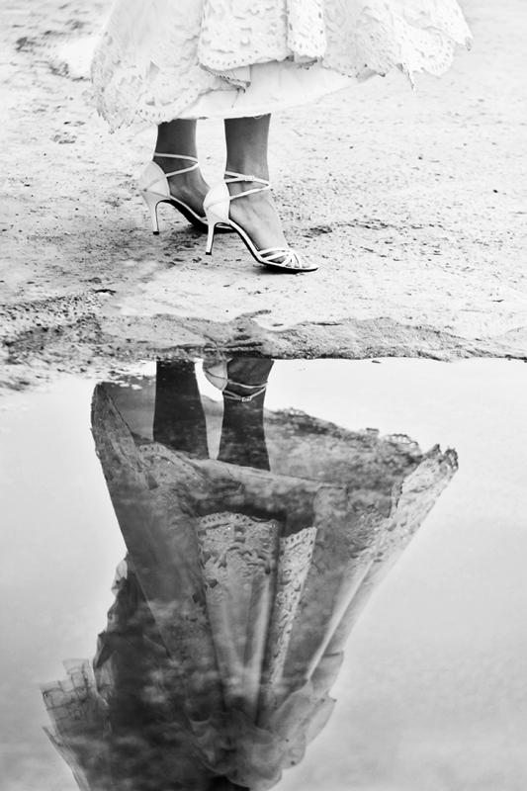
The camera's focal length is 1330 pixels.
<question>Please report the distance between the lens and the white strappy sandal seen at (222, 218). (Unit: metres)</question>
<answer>Approx. 2.14 metres.</answer>
